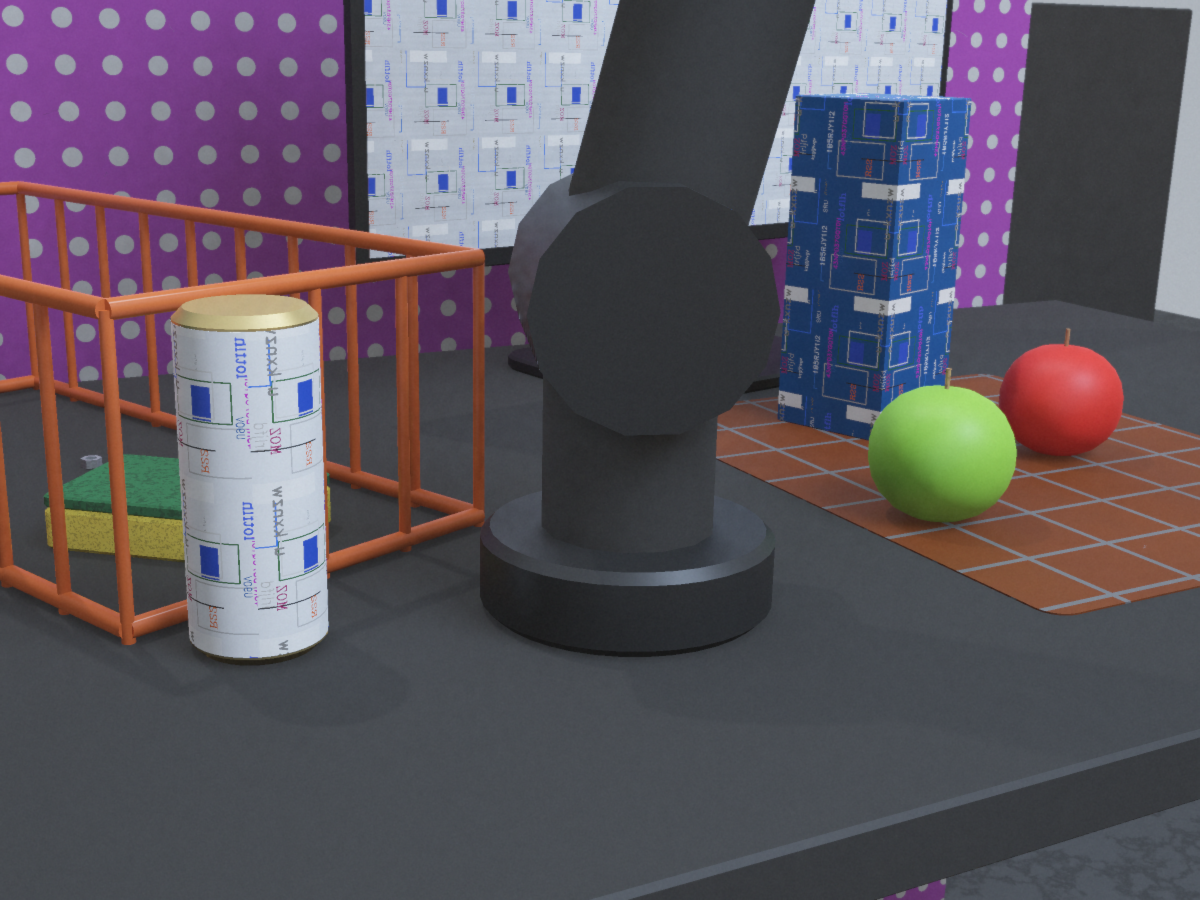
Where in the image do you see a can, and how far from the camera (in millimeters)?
[251, 476], 527 millimeters

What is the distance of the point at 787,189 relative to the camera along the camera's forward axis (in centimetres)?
108.8

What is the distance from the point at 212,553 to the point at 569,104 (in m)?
0.499

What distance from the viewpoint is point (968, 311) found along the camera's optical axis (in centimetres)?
132.1

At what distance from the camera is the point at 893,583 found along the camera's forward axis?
0.650 metres

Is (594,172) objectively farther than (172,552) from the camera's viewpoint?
No

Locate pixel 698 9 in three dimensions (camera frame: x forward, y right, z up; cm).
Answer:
(52.7, 3.6, 15.9)

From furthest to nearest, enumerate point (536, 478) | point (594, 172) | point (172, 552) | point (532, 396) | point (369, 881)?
1. point (532, 396)
2. point (536, 478)
3. point (172, 552)
4. point (594, 172)
5. point (369, 881)

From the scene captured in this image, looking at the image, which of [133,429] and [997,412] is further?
[133,429]

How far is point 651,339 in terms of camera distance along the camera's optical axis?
540 millimetres

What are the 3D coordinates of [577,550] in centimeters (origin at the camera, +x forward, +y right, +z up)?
(58.0, -0.9, -4.0)

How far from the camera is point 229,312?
52.1cm

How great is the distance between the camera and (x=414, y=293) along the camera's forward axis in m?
0.711

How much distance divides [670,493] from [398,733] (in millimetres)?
146

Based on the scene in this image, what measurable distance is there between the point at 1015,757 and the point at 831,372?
42.3 centimetres

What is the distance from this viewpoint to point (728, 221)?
531 mm

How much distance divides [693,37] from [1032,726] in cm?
27.5

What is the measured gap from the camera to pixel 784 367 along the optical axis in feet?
2.990
